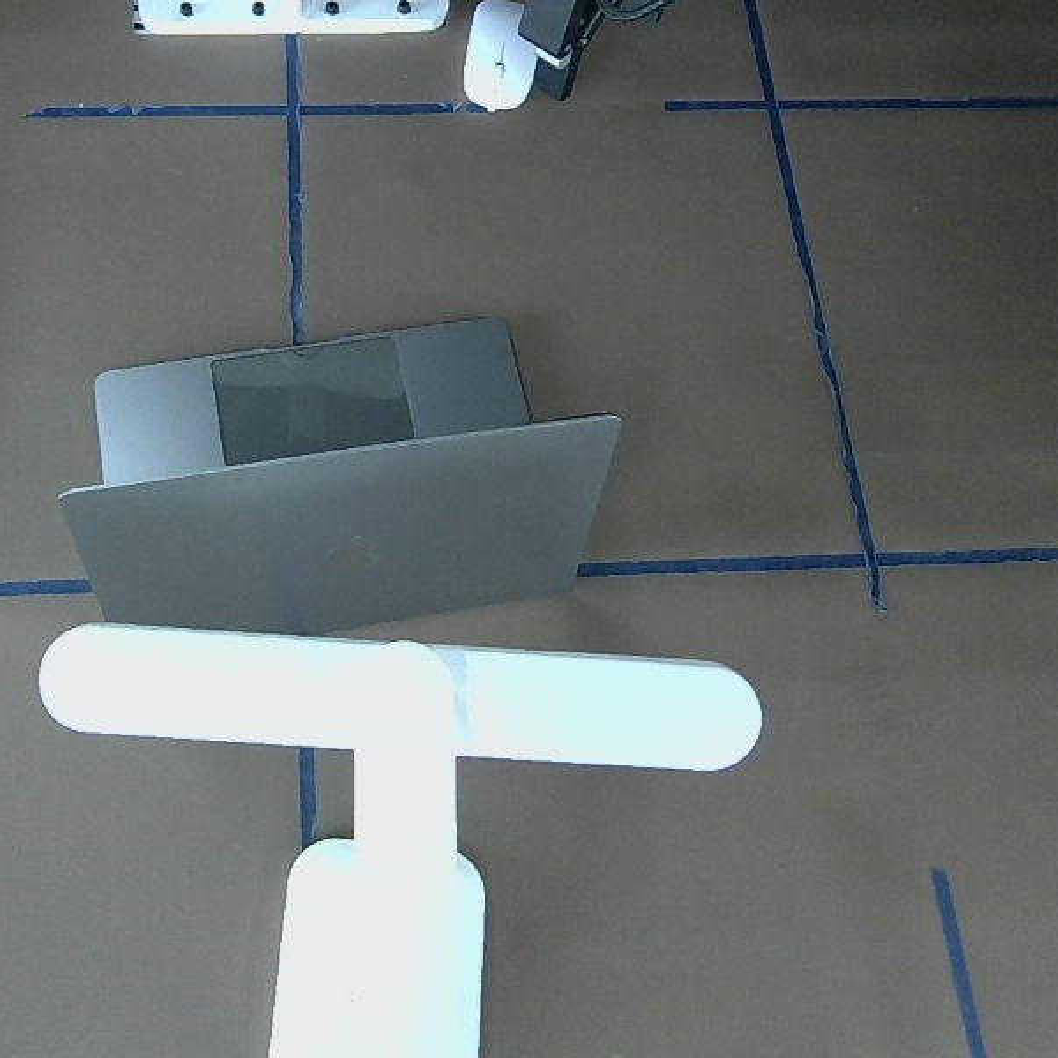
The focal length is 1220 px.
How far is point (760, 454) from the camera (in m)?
0.89
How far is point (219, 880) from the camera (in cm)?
75.5
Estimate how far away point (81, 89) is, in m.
1.00
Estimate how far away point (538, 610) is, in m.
0.83
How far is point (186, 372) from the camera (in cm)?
88.9
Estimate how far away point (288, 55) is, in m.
1.02
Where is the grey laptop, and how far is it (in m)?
(381, 480), 0.665 m
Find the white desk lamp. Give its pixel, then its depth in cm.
(381, 938), 42.2 cm
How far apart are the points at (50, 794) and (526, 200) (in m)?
0.56
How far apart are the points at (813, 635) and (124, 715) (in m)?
0.55
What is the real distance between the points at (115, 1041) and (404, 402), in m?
0.45
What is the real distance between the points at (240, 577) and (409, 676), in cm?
28.2
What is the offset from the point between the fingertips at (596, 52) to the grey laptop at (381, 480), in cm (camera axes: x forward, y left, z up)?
-3.1, 12.3, -24.4
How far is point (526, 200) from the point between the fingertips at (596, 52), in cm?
27.8
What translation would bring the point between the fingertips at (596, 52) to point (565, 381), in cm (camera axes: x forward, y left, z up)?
21.2, -1.3, -17.9
